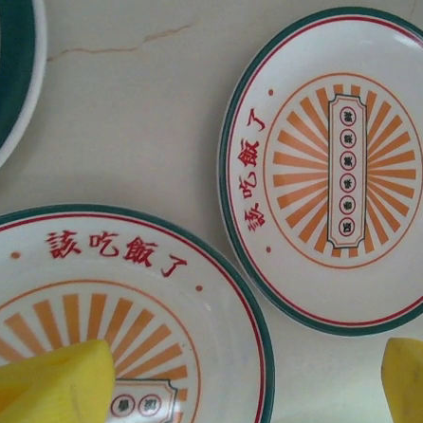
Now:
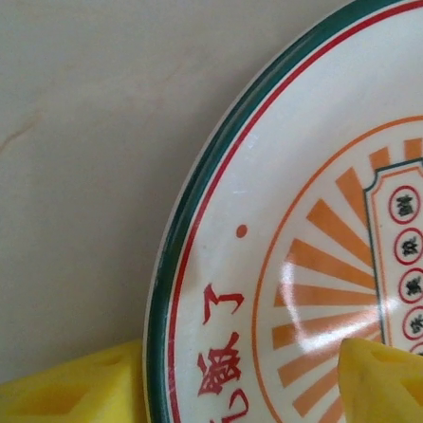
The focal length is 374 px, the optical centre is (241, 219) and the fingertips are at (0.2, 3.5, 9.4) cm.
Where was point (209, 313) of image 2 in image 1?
[250, 122]
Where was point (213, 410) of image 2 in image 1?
[242, 172]
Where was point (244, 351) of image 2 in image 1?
[259, 154]
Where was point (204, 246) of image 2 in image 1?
[255, 88]
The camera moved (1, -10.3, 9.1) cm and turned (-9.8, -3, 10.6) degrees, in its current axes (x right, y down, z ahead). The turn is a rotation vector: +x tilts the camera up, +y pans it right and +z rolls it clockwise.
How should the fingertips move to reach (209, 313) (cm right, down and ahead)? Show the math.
Match in image 1: (250, 122)
Lens distortion: small
Corrected for the turn = (250, 122) rotated by (9.8, 3, -10.6) degrees = (245, 48)
Shift in y = 48 − 313 = -265 px
Pixels from centre = 48 − 219 = -171 px
Depth = (focal length × move down − pixels from centre × move ahead) / shift = (374 × (-10.3) − (-171) × 9.1) / (-265) = (-3852.2 − (-1556.1)) / (-265) = -2296.1 / (-265) = 8.7 cm
Right of the camera = (x − centre x) × depth / focal length = (209 − 241) × 8.7 / 374 = -0.7 cm
Down from the camera = (y − centre y) × depth / focal length = (313 − 219) × 8.7 / 374 = 2.2 cm
Offset = (right, down, depth) − fingertips = (-0.7, 2.2, 8.7) − (0.2, 3.5, 9.4) = (-0.9, -1.3, -0.7) cm
Would closing now pinch that exact spot? maybe
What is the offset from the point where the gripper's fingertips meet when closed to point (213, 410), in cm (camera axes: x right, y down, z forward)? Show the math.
Match in image 1: (242, 172)
Lens distortion: small
Corrected for the turn = (242, 172) rotated by (9.8, 3, -10.6) degrees = (247, 104)
Shift in y = 104 − 410 = -306 px
Pixels from centre = 104 − 219 = -115 px
Depth = (focal length × move down − pixels from centre × move ahead) / shift = (374 × (-10.3) − (-115) × 9.1) / (-306) = (-3852.2 − (-1046.5)) / (-306) = -2805.7 / (-306) = 9.2 cm
Right of the camera = (x − centre x) × depth / focal length = (213 − 241) × 9.2 / 374 = -0.7 cm
Down from the camera = (y − centre y) × depth / focal length = (410 − 219) × 9.2 / 374 = 4.7 cm
Offset = (right, down, depth) − fingertips = (-0.7, 4.7, 9.2) − (0.2, 3.5, 9.4) = (-0.9, 1.2, -0.2) cm
Would closing now pinch that exact spot? yes
